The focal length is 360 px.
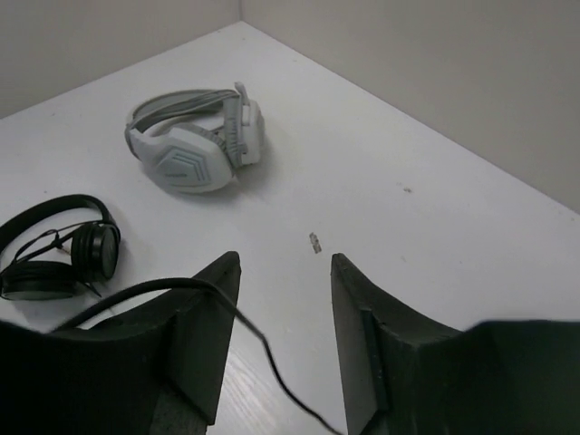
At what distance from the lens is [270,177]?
1.746 ft

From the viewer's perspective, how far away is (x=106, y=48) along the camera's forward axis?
65.4 centimetres

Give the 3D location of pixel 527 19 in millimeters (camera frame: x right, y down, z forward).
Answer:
(272, -232, 417)

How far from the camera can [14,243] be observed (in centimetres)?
45.4

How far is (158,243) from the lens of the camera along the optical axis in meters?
0.461

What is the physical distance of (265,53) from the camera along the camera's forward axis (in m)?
0.738

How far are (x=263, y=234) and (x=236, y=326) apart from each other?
0.127 m

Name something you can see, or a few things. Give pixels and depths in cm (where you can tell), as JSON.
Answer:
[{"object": "grey-white headset", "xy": [195, 145], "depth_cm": 44.5}, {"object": "thin black cable", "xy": [271, 361]}]

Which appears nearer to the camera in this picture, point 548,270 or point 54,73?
point 548,270

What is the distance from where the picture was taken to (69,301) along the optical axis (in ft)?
1.351

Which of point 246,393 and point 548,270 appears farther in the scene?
point 548,270

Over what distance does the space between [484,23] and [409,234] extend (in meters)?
0.289

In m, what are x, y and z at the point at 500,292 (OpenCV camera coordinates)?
(0.247, 0.094, 0.429)

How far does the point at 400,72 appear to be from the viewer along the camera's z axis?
58.9 cm

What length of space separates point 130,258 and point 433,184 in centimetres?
43.4

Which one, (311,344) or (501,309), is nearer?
(311,344)

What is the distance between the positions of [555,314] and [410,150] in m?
0.297

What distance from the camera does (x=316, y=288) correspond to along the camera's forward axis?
1.404ft
